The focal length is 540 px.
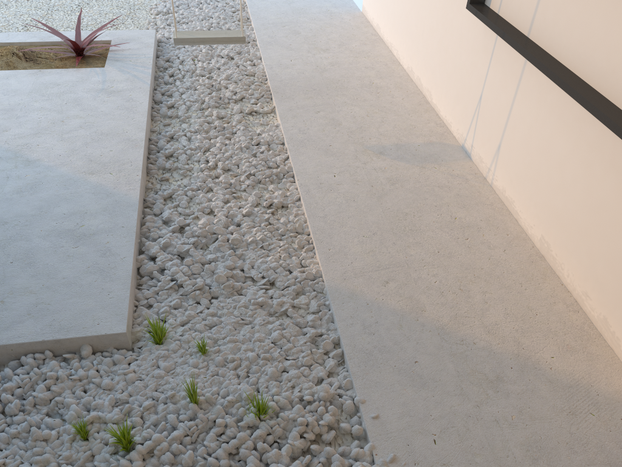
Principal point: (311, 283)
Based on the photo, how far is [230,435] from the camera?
5.93 feet

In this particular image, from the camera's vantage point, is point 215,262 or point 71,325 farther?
point 215,262

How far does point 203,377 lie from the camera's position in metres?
2.01

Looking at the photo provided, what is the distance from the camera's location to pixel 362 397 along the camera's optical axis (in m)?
1.95

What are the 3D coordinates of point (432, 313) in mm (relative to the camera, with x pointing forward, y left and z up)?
(2279, -515, -124)

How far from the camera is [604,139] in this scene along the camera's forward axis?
2.11 metres

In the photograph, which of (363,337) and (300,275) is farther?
(300,275)

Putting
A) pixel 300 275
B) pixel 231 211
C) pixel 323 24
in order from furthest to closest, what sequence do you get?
1. pixel 323 24
2. pixel 231 211
3. pixel 300 275

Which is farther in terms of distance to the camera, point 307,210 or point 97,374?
point 307,210

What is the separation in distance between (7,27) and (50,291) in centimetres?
370

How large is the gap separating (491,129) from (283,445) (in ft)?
6.90

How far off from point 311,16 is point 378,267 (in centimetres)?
354

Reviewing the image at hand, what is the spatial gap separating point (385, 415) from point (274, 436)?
0.40 meters

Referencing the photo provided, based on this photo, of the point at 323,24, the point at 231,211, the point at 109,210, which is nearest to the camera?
the point at 109,210

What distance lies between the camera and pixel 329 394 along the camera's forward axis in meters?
1.97

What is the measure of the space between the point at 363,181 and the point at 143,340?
151cm

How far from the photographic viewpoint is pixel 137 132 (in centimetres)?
319

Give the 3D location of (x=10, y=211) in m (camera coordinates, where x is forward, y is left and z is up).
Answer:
(2.58, 1.45, 0.35)

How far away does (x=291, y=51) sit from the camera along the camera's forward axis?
4.37m

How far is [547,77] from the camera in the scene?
2.43 meters

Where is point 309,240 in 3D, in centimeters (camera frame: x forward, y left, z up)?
(265, 1, 22)

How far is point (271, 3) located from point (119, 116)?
271 centimetres

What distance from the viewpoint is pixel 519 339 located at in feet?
7.18
